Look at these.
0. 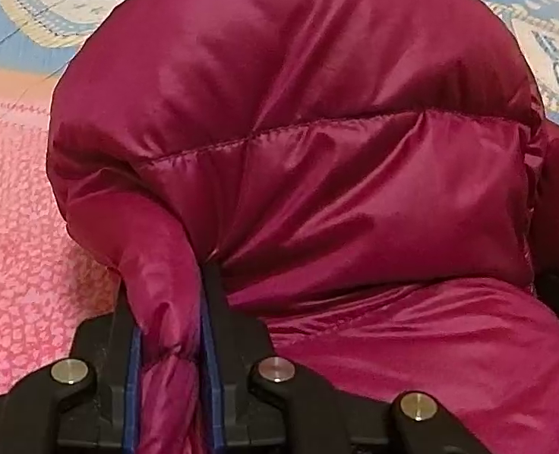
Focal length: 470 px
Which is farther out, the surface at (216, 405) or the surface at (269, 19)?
surface at (269, 19)

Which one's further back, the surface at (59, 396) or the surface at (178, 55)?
surface at (178, 55)

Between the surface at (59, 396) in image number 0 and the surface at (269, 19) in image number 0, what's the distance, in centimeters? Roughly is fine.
10

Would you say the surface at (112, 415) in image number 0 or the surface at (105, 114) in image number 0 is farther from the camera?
surface at (105, 114) in image number 0

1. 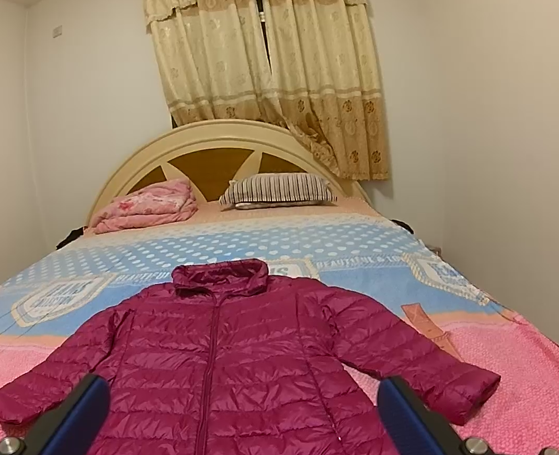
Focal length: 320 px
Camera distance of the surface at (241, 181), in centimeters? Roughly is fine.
172

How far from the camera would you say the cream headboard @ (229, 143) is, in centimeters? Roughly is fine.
192

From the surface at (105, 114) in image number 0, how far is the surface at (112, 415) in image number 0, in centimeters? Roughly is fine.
8

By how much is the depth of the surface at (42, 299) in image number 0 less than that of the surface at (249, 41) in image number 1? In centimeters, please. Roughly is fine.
160

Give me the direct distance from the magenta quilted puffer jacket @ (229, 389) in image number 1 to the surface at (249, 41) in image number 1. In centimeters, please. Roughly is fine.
197

